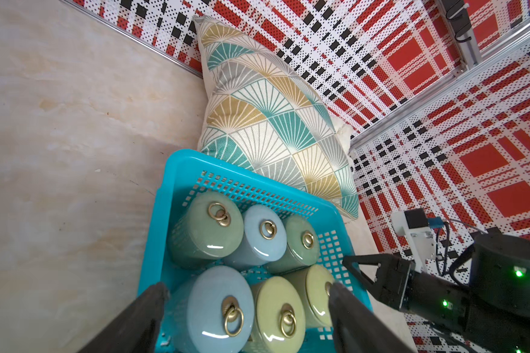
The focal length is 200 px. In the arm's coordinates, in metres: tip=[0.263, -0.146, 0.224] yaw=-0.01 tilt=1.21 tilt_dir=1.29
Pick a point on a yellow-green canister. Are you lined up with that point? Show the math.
Yellow-green canister: pixel (279, 328)
Where the gripper would land if lowered straight down: (135, 324)
Gap right in the picture ≈ 0.135 m
Gap up in the picture ≈ -0.005 m
Picture right, in the arm's axes = (cos(yaw), sin(yaw)) = (cos(-0.01), sin(-0.01)) = (1.000, -0.010)
Picture up, in the arm's axes = (-sin(yaw), cos(yaw)) = (0.010, 1.000)
Move = gap right × picture right + gap up × picture up = 0.135 × (1.000, -0.010) + (-0.005) × (0.010, 1.000) = (0.135, -0.006) m
Goal = tip + move = (0.263, -0.146) + (0.135, -0.006) = (0.398, -0.152) m
Length of the move = √(0.135² + (-0.006)²) = 0.135 m
Lined up (within 0.02 m)? 0.135 ≥ 0.02, so no
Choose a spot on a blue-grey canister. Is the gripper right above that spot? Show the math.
Blue-grey canister: pixel (263, 245)
Where the gripper would land if lowered straight down: (135, 324)
Gap right in the picture ≈ 0.118 m
Gap up in the picture ≈ 0.082 m
Picture right, in the arm's axes = (cos(yaw), sin(yaw)) = (cos(-0.01), sin(-0.01)) = (1.000, -0.010)
Picture up, in the arm's axes = (-sin(yaw), cos(yaw)) = (0.010, 1.000)
Move = gap right × picture right + gap up × picture up = 0.118 × (1.000, -0.010) + 0.082 × (0.010, 1.000) = (0.119, 0.081) m
Goal = tip + move = (0.263, -0.146) + (0.119, 0.081) = (0.382, -0.065) m
Length of the move = √(0.119² + 0.081²) = 0.144 m
Lined up (within 0.02 m)? 0.144 ≥ 0.02, so no
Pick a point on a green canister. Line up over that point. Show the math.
Green canister: pixel (206, 234)
Where the gripper would land if lowered straight down: (135, 324)
Gap right in the picture ≈ 0.033 m
Gap up in the picture ≈ 0.076 m
Picture right, in the arm's axes = (cos(yaw), sin(yaw)) = (cos(-0.01), sin(-0.01)) = (1.000, -0.010)
Picture up, in the arm's axes = (-sin(yaw), cos(yaw)) = (0.010, 1.000)
Move = gap right × picture right + gap up × picture up = 0.033 × (1.000, -0.010) + 0.076 × (0.010, 1.000) = (0.034, 0.076) m
Goal = tip + move = (0.263, -0.146) + (0.034, 0.076) = (0.297, -0.070) m
Length of the move = √(0.034² + 0.076²) = 0.083 m
Lined up before moving (within 0.02 m)? 0.083 ≥ 0.02, so no
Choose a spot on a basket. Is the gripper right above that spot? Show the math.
Basket: pixel (196, 172)
Where the gripper would land if lowered straight down: (135, 324)
Gap right in the picture ≈ 0.008 m
Gap up in the picture ≈ 0.151 m
Picture right, in the arm's axes = (cos(yaw), sin(yaw)) = (cos(-0.01), sin(-0.01)) = (1.000, -0.010)
Picture up, in the arm's axes = (-sin(yaw), cos(yaw)) = (0.010, 1.000)
Move = gap right × picture right + gap up × picture up = 0.008 × (1.000, -0.010) + 0.151 × (0.010, 1.000) = (0.010, 0.151) m
Goal = tip + move = (0.263, -0.146) + (0.010, 0.151) = (0.273, 0.005) m
Length of the move = √(0.010² + 0.151²) = 0.151 m
Lined up (within 0.02 m)? 0.151 ≥ 0.02, so no
